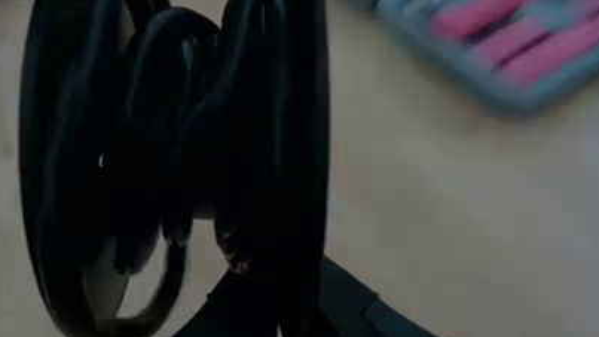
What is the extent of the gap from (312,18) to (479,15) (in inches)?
10.92

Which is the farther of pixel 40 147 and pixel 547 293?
pixel 547 293

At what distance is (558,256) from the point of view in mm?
241

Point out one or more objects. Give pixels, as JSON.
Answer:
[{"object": "cable", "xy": [103, 158]}]

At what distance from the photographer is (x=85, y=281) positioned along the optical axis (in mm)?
79

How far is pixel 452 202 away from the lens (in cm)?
26.3

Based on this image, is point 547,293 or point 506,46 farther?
point 506,46

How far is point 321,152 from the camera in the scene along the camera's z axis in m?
0.072

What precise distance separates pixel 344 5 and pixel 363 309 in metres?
0.332

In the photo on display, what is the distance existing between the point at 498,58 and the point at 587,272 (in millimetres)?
126

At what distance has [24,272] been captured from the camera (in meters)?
0.257

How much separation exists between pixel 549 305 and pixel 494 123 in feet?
0.349

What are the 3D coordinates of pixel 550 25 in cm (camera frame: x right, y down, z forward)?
(14.6, -8.4, 30.7)

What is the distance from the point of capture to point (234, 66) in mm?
81

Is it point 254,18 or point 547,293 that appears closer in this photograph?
point 254,18

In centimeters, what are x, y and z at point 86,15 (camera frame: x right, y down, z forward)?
(-3.6, -2.6, 7.7)

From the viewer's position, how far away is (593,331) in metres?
0.220

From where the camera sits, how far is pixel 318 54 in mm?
73
